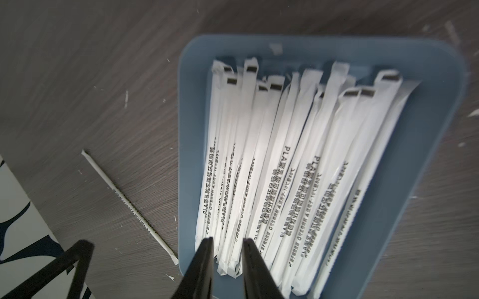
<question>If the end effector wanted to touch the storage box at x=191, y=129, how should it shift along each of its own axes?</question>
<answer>left by 42 mm; up by 30 mm; forward by 96 mm</answer>
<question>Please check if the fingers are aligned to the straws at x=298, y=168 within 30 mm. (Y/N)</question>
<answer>N</answer>
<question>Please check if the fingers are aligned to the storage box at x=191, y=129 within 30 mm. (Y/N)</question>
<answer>N</answer>
